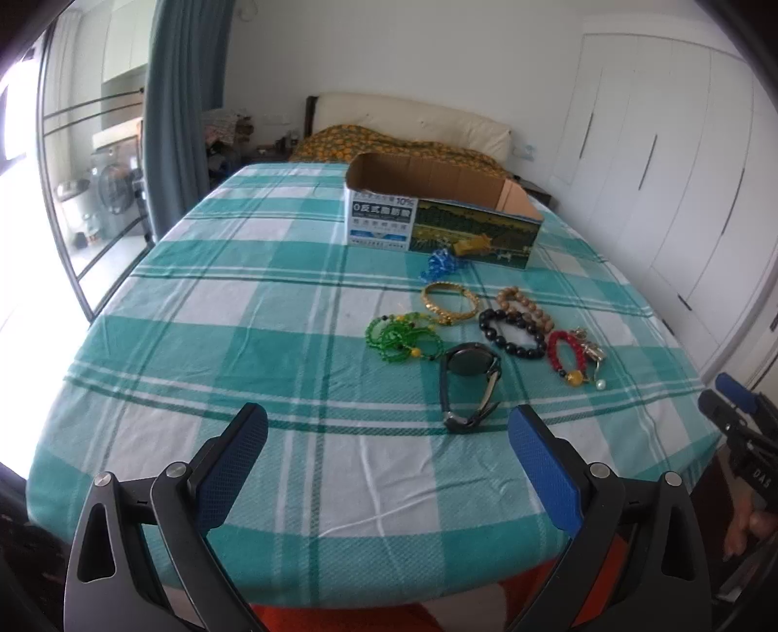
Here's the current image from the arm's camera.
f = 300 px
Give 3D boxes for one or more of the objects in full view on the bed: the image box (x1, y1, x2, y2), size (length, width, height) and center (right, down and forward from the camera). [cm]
black wristwatch: [440, 343, 501, 434]; [6.7, 5.4, 3.2]; [6.5, 5.9, 22.1] cm

